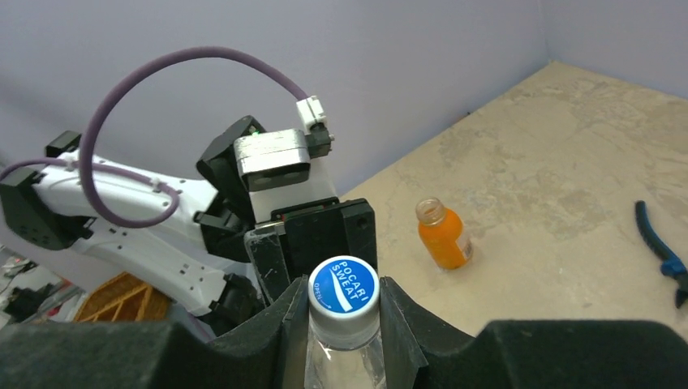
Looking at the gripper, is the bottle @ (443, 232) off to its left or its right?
right

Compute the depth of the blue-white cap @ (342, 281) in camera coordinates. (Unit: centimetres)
13.4

